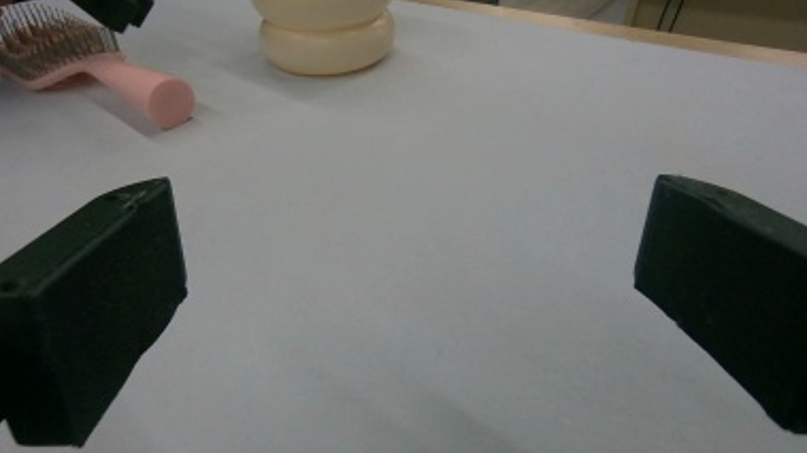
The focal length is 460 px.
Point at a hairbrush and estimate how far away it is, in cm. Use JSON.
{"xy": [52, 47], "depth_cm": 33.3}
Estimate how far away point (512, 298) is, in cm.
16.8
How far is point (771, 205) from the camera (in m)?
0.201
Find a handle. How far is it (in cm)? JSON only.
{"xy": [156, 92], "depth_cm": 26.4}
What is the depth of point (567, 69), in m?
0.331
